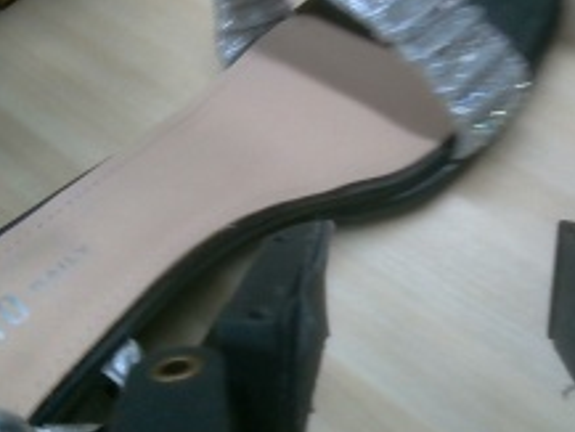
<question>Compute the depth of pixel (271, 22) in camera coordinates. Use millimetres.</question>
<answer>~205 mm.</answer>
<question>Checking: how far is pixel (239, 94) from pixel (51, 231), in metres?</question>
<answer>~0.071 m.</answer>
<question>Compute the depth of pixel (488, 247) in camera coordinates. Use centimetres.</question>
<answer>~16.3 cm.</answer>
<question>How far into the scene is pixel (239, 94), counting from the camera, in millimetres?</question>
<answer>~197 mm.</answer>
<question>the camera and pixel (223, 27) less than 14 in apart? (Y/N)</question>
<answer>Y.</answer>
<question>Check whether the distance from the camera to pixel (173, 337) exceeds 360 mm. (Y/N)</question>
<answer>N.</answer>
